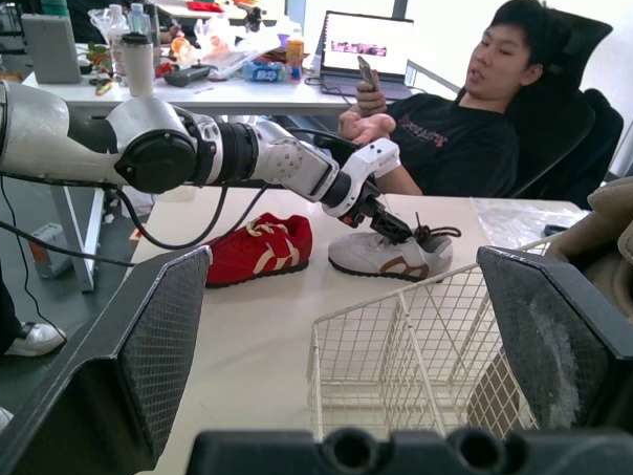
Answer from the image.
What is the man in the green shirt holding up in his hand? His shirt is black, not green, and he's holding a phone.
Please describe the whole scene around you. Two shoes, one red and one whitish, sit on a pale table, and a white and black robot arm is touching the whitish one. A white wire basket is in the foreground between the dark jaws of a gripper. Behind the table, a man leans back in a chair near a cluttered desk with an open laptop, bottles and plastic bags.
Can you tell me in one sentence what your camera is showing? A robot arm is reaching its gripper to a light-coloured shoe beside a red one on a table, with a wire basket in front and a seated person behind.
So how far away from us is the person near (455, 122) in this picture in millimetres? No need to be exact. approximately 996 mm
